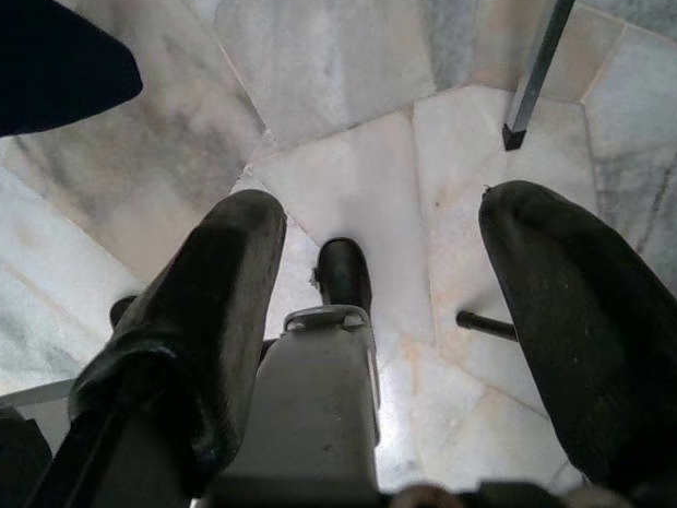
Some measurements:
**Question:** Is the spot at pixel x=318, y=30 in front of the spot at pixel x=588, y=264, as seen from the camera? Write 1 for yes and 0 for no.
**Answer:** 0

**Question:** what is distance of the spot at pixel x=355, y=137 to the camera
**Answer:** about 62.2 cm

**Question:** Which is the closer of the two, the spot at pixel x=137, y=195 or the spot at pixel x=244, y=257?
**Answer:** the spot at pixel x=244, y=257

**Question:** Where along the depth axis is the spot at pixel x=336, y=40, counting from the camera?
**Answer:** about 60.5 cm

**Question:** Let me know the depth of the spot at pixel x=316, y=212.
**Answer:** about 63.5 cm

